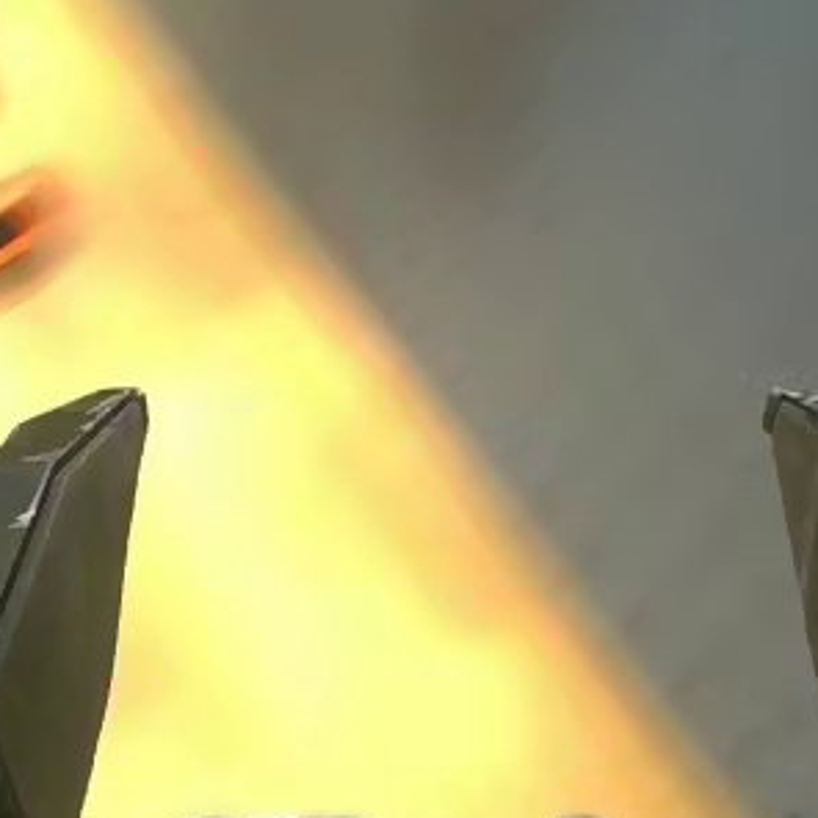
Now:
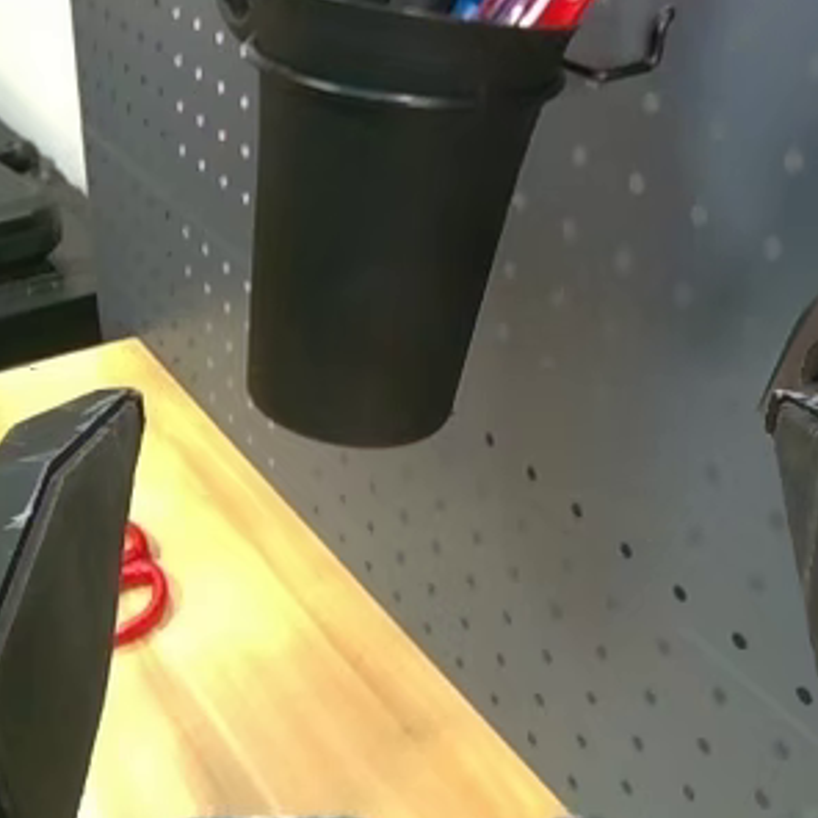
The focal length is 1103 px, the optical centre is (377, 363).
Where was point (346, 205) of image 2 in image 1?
out of view
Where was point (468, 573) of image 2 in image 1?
[299, 149]
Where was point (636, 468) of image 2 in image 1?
[534, 28]
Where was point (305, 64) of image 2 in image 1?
out of view
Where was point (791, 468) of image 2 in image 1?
on the gripper
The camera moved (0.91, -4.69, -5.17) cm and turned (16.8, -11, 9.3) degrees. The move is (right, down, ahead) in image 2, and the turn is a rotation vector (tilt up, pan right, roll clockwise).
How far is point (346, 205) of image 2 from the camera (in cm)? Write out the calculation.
Match in image 1: out of view, so can't triangulate
Depth ≈ 27.0 cm
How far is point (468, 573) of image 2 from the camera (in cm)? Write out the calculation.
Match in image 1: (299, 149)
Lens distortion: small
Without the rotation = (299, 149) rotated by (-16.8, 11, -9.3) degrees = (505, 473)
Disparity in y = 473 - 573 = -100 px
Pixels from centre = 473 - 363 = 110 px
Depth = (focal length · move down - pixels from centre · move ahead) / disparity = (1103 · (-4.69) - 110 · (-5.17)) / (-100) = (-5173.07 - (-568.7)) / (-100) = -4604.37 / (-100) = 46.0 cm
